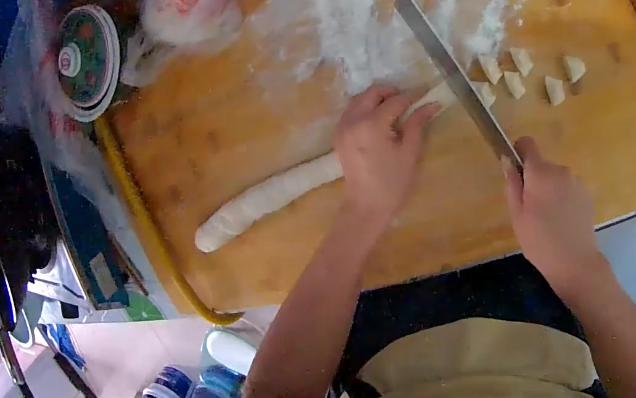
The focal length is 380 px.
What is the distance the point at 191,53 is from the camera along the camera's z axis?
390 mm

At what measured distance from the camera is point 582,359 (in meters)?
0.314

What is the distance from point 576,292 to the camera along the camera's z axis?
256mm

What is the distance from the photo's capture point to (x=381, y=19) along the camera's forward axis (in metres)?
0.348

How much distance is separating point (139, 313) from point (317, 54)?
1.879ft

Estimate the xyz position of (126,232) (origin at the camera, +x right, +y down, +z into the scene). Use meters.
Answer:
(-0.316, 0.060, 0.560)

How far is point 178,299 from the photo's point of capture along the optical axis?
578 millimetres

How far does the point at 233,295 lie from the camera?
0.528 meters

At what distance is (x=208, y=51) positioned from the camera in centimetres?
39.2

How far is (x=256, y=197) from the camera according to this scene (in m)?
0.445

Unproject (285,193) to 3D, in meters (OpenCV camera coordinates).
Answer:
(-0.037, -0.006, 0.435)

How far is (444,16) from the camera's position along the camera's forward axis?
332 mm

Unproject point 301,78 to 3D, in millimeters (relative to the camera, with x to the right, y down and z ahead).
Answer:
(-21, -126, 390)
